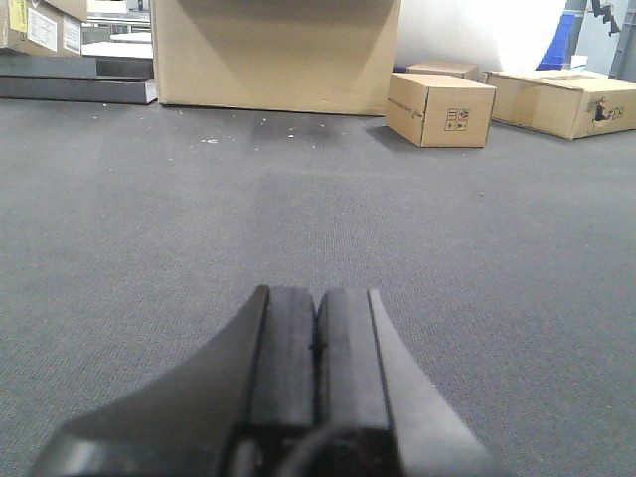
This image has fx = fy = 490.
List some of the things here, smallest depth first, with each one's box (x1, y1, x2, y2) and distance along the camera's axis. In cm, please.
small brown cardboard box: [386, 74, 496, 147], 72.1 cm
large brown cardboard box: [487, 71, 636, 140], 84.2 cm
black flat panel: [0, 54, 97, 79], 87.0 cm
black flat panel: [0, 77, 157, 104], 88.3 cm
large brown cardboard box: [151, 0, 400, 115], 88.6 cm
large brown cardboard box: [0, 0, 81, 57], 89.4 cm
small brown cardboard box: [406, 61, 480, 81], 94.8 cm
black flat panel: [96, 58, 154, 80], 100.2 cm

